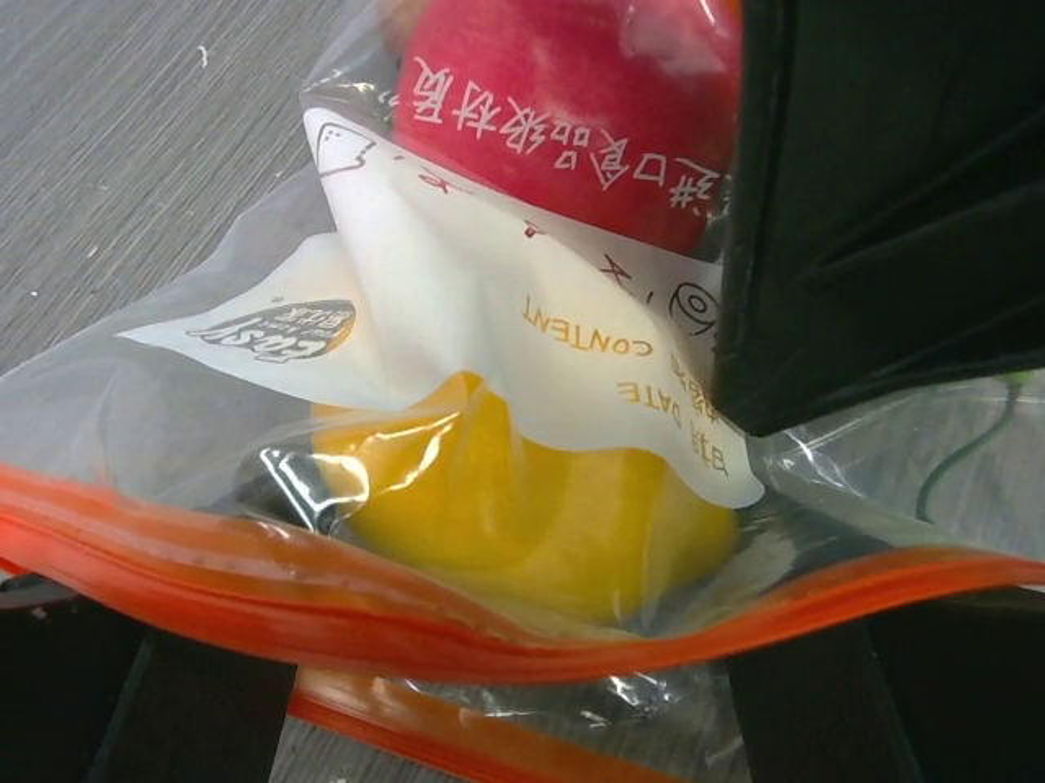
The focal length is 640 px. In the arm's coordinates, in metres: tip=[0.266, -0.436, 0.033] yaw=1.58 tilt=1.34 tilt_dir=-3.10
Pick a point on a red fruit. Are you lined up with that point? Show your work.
Red fruit: at (590, 110)
Where the gripper would land, going straight down: (513, 467)
Gap right in the image: about 0.021 m
Gap up in the image: about 0.044 m
Image right, in the arm's axes = (cos(yaw), sin(yaw)) = (cos(1.58), sin(1.58)) = (-0.009, 1.000)
Image up, in the arm's axes = (-sin(yaw), cos(yaw)) = (-1.000, -0.009)
Move = gap right * image right + gap up * image up = 0.021 * (-0.009, 1.000) + 0.044 * (-1.000, -0.009) = (-0.044, 0.021) m
Goal = tip + move = (0.266, -0.436) + (-0.044, 0.021) = (0.222, -0.415) m
Length of the move = sqrt((-0.044)^2 + 0.021^2) = 0.049 m
Lined up (within 0.02 m)? 0.049 >= 0.02, so no
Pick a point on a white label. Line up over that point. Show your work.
White label: at (582, 322)
Where the gripper would land, going straight down: (513, 467)
Gap right in the image: about 0.018 m
Gap up in the image: about 0.002 m
Image right, in the arm's axes = (cos(yaw), sin(yaw)) = (cos(1.58), sin(1.58)) = (-0.009, 1.000)
Image up, in the arm's axes = (-sin(yaw), cos(yaw)) = (-1.000, -0.009)
Move = gap right * image right + gap up * image up = 0.018 * (-0.009, 1.000) + 0.002 * (-1.000, -0.009) = (-0.002, 0.018) m
Goal = tip + move = (0.266, -0.436) + (-0.002, 0.018) = (0.264, -0.418) m
Length of the move = sqrt((-0.002)^2 + 0.018^2) = 0.018 m
Lined up before the move (within 0.02 m)? 0.018 < 0.02, so yes
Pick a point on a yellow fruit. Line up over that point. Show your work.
Yellow fruit: at (578, 534)
Where the gripper would land, going straight down: (513, 467)
Gap right in the image: about 0.017 m
Gap up in the image: about -0.030 m
Image right, in the arm's axes = (cos(yaw), sin(yaw)) = (cos(1.58), sin(1.58)) = (-0.009, 1.000)
Image up, in the arm's axes = (-sin(yaw), cos(yaw)) = (-1.000, -0.009)
Move = gap right * image right + gap up * image up = 0.017 * (-0.009, 1.000) + (-0.030) * (-1.000, -0.009) = (0.030, 0.017) m
Goal = tip + move = (0.266, -0.436) + (0.030, 0.017) = (0.296, -0.419) m
Length of the move = sqrt(0.030^2 + 0.017^2) = 0.034 m
Lined up before the move (within 0.02 m)? 0.034 >= 0.02, so no
